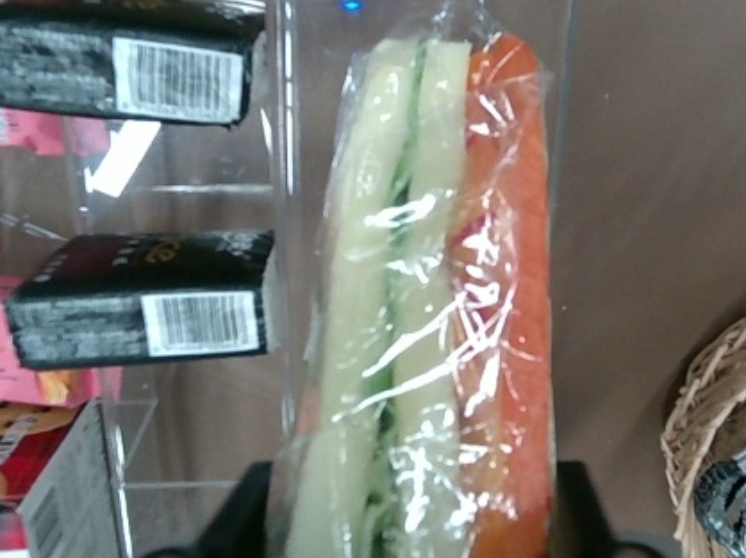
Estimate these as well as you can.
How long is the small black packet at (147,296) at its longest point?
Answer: 0.076 metres
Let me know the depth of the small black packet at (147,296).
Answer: 0.202 metres
